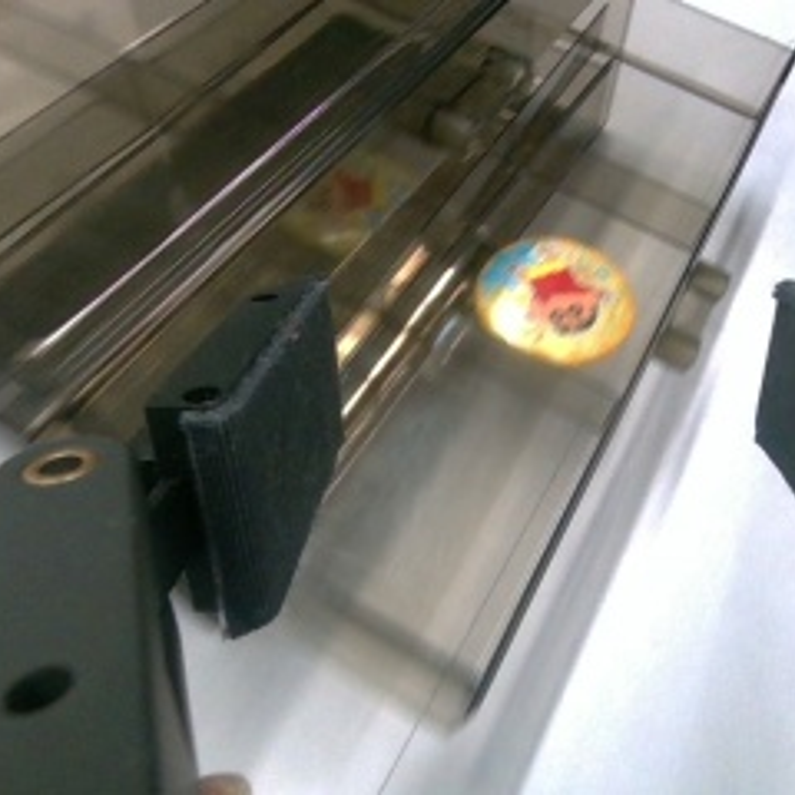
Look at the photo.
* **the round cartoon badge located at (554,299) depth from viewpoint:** 196 millimetres
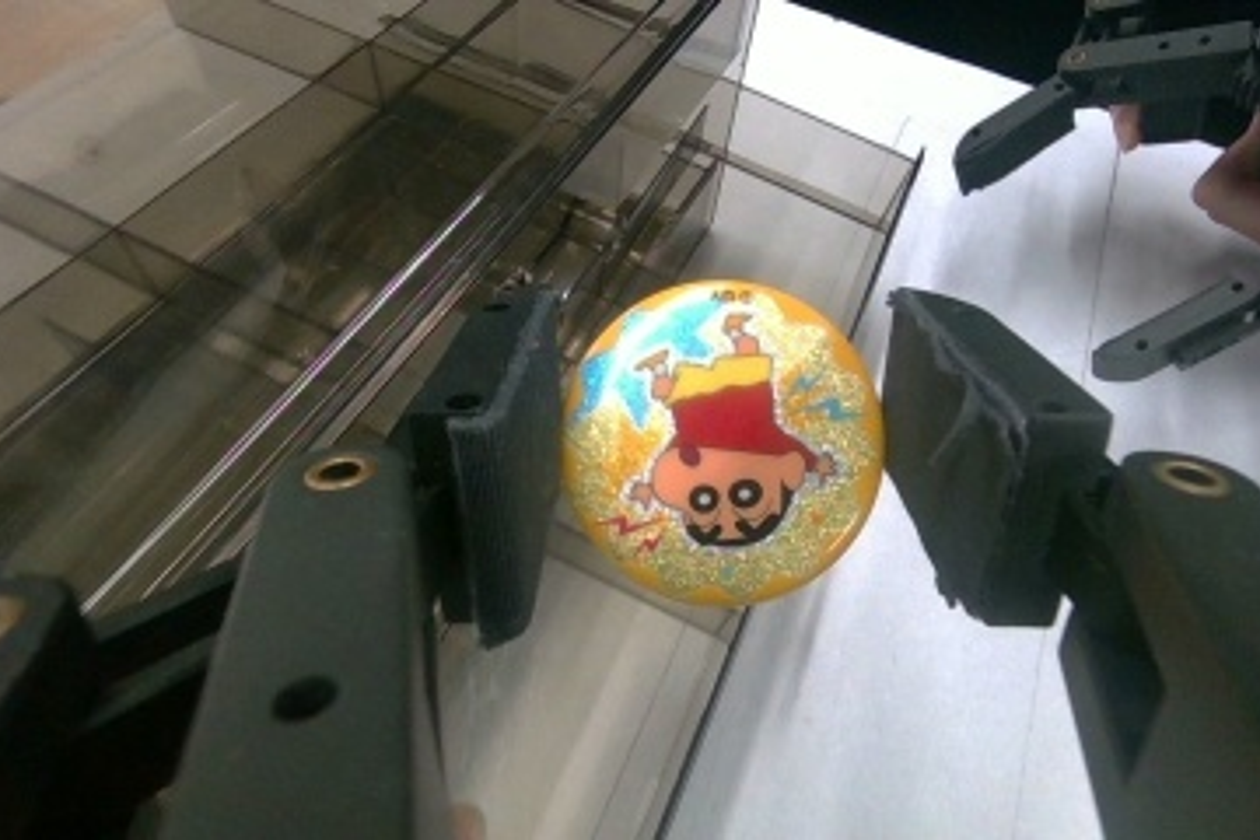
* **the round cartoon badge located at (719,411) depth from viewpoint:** 91 millimetres
